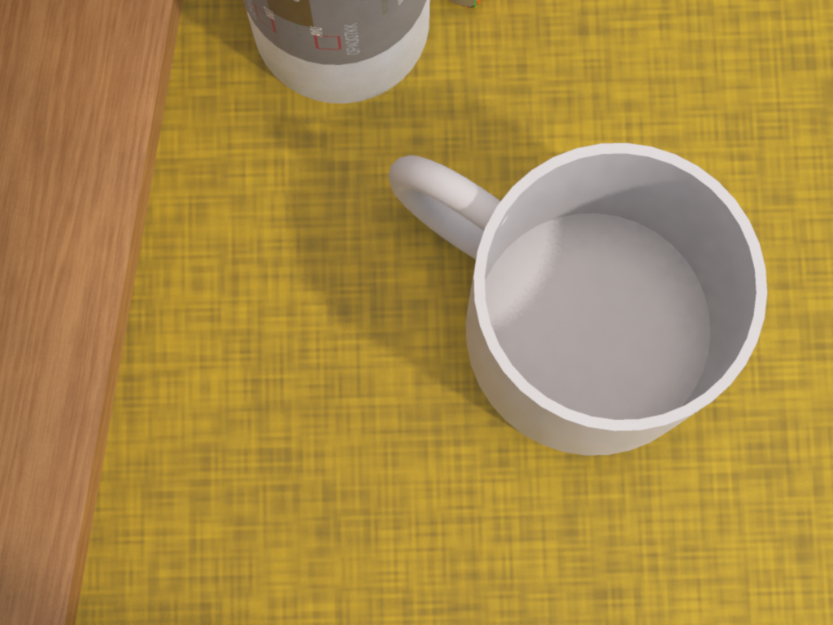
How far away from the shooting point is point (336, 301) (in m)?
0.535

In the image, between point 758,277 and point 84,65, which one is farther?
point 84,65

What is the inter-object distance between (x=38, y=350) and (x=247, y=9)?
126 mm

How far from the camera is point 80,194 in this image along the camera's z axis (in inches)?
20.65

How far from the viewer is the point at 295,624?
517 millimetres

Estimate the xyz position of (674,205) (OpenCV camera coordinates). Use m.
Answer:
(0.079, -0.033, 0.497)

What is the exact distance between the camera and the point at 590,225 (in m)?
0.535

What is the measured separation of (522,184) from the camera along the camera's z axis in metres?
0.463

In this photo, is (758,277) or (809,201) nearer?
(758,277)

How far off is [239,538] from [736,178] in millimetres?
201

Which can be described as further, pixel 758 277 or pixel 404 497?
pixel 404 497

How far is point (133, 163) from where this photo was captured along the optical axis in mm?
526

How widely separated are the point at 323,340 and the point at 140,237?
6.9 cm

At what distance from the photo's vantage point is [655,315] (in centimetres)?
53.0

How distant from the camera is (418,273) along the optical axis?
53.6 cm

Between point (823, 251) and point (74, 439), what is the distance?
0.250 metres

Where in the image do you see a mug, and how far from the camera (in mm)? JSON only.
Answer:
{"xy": [599, 290], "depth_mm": 531}

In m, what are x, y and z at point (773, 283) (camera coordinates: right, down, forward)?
(0.117, -0.009, 0.536)
